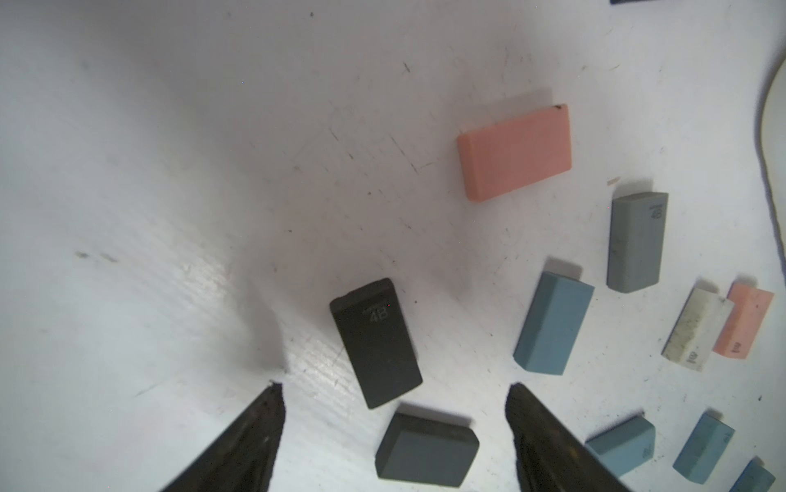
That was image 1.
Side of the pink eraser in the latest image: right.
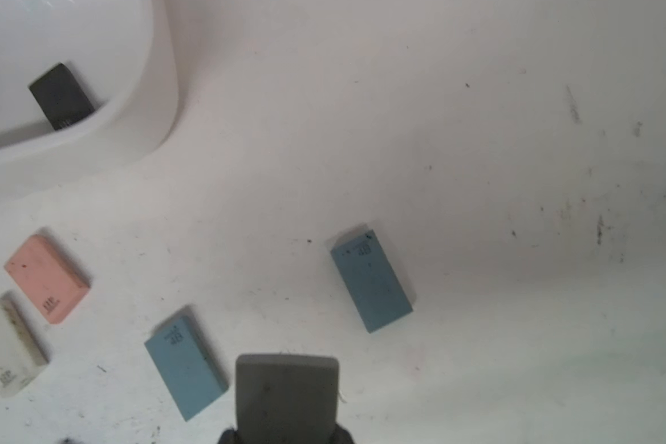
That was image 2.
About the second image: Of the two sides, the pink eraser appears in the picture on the left.
